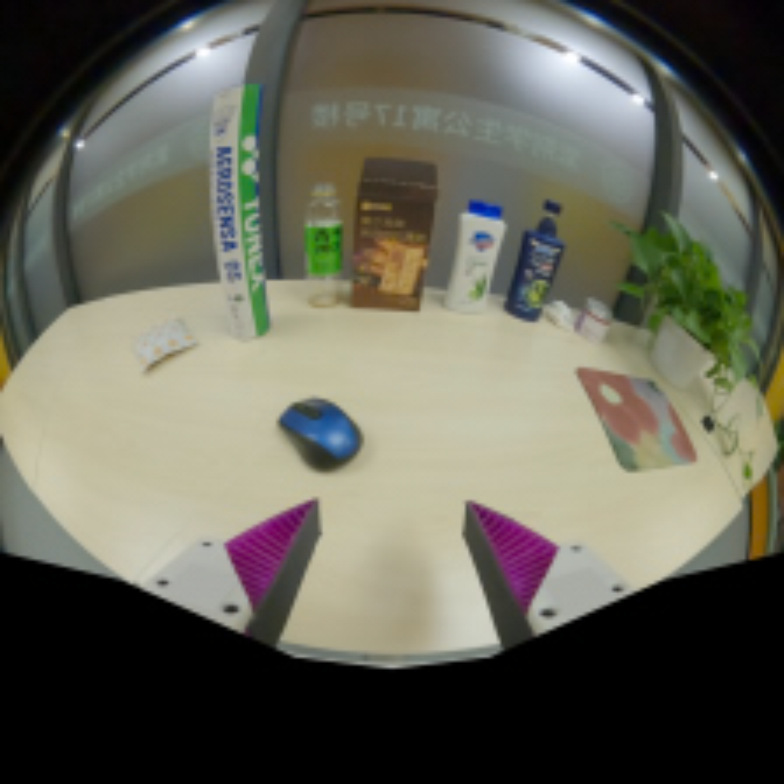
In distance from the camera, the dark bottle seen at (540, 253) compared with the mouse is farther.
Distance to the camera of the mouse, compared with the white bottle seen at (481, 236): closer.
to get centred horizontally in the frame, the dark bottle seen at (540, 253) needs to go left.
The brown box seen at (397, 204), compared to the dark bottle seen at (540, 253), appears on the left side in the image.
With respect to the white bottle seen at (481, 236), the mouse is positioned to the left in the frame.
